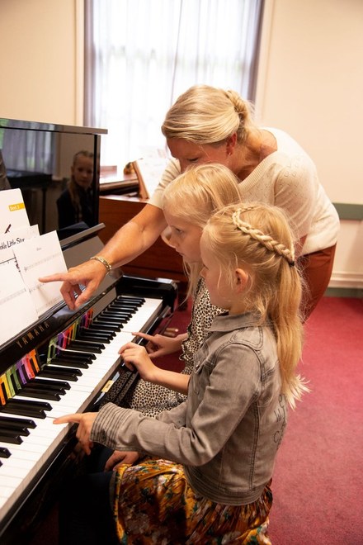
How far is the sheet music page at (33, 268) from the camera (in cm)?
135.2
